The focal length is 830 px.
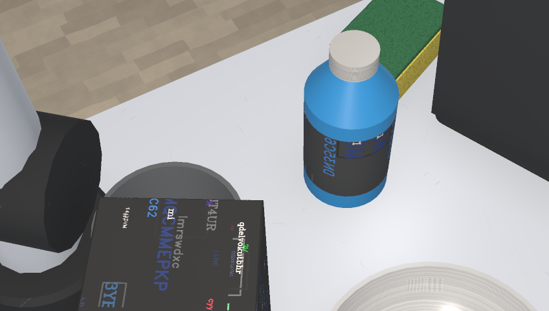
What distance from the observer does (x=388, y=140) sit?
1.760 ft

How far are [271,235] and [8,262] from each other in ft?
0.562

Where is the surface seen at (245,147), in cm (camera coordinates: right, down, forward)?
(-2.2, -0.6, 61.2)

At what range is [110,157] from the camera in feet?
1.999

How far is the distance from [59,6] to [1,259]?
155.8cm

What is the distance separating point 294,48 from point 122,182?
0.248 m

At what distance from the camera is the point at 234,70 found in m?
0.655

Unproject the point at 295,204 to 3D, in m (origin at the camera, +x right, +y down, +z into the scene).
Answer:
(0.015, 0.034, 0.582)

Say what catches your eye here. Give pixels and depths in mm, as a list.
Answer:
- bottle [349, 122]: 504 mm

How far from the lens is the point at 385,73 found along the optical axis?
0.512 meters

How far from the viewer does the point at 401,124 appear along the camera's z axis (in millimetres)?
620

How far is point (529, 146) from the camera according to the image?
568mm

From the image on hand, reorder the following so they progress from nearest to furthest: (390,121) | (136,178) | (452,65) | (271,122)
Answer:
(136,178) < (390,121) < (452,65) < (271,122)

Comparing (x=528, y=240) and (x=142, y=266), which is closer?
(x=142, y=266)

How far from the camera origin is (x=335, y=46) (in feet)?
1.613

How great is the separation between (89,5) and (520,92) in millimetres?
1595

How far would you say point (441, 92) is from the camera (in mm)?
586

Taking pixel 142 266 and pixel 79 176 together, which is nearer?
pixel 142 266
